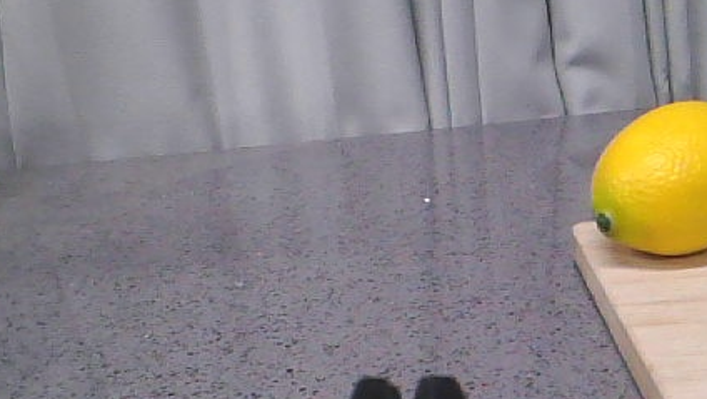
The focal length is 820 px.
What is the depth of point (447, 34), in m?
0.72
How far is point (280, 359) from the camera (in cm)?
36.4
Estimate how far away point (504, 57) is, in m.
0.72
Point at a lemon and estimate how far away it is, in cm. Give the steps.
Pixel: (679, 176)
Opposite edges: (681, 102), (681, 254)
Size in the image = 254 − 102 = 152 px
True size ≈ 6.9 cm
Distance = focal length × true size ÷ size in the image = 820 × 6.9 ÷ 152 = 37.2 cm
